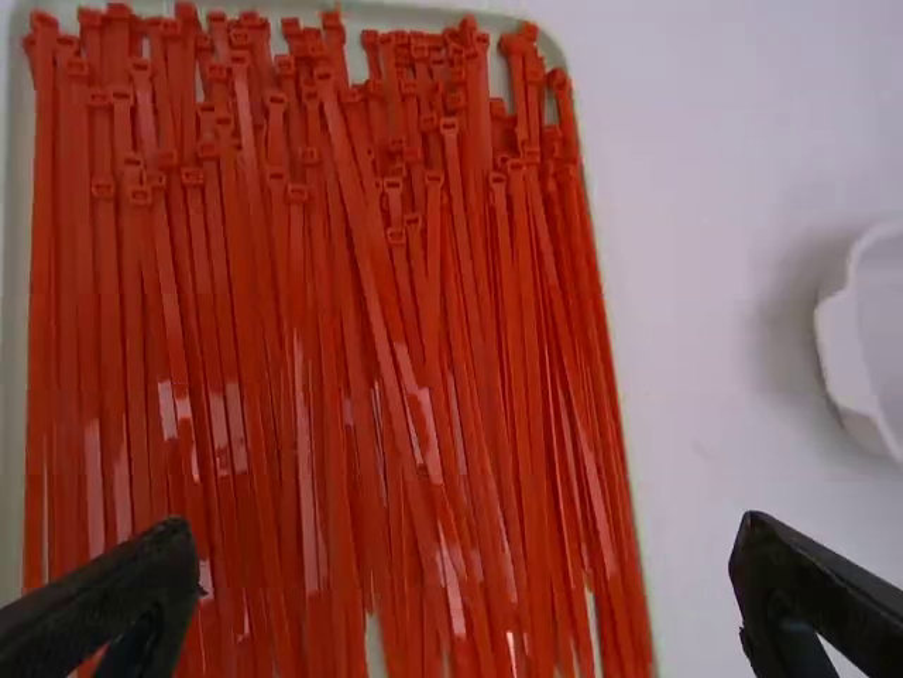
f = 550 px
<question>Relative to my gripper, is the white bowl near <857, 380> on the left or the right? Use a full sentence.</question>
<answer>With respect to the fingers, the white bowl near <857, 380> is located on the right.</answer>
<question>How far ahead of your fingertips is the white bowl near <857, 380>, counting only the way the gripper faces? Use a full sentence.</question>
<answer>Along the gripper's pointing direction, the white bowl near <857, 380> lies ahead of the fingertips by 169 mm.</answer>
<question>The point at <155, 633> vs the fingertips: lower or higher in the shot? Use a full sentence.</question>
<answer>In the shot, the point at <155, 633> appears lower than the fingertips.</answer>
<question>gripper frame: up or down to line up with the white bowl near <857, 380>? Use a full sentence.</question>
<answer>For pointing at the white bowl near <857, 380>, the required vertical shift in gripper coordinates is down.</answer>
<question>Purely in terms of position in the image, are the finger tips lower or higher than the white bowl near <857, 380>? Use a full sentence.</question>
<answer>In the image, the finger tips appear lower than the white bowl near <857, 380>.</answer>
